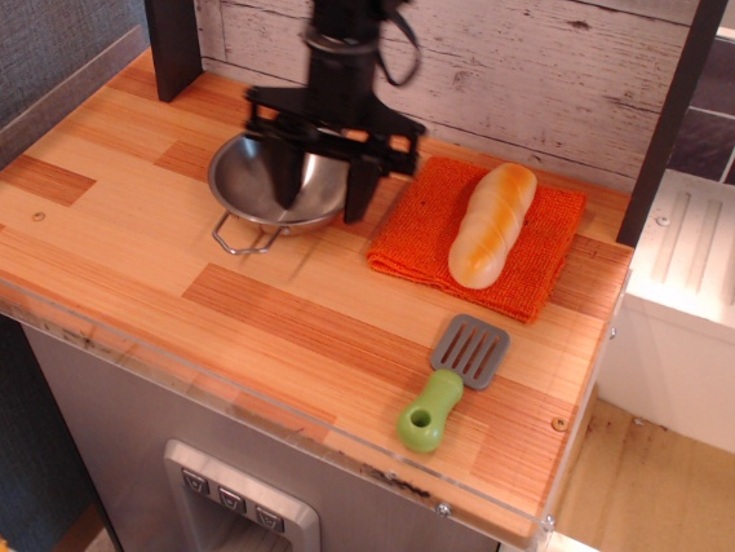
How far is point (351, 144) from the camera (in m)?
0.43
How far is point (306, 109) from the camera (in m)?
0.42
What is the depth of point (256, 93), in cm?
43.1
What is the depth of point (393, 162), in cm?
43.1
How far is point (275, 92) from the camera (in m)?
0.43
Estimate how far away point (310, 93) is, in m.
0.41
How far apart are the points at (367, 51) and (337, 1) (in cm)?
2.8
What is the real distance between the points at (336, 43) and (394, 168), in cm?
8.1
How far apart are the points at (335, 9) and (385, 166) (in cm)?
9.3
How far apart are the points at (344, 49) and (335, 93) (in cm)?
3.0
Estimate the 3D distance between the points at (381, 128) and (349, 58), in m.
0.05
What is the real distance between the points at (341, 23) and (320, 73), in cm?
3.0
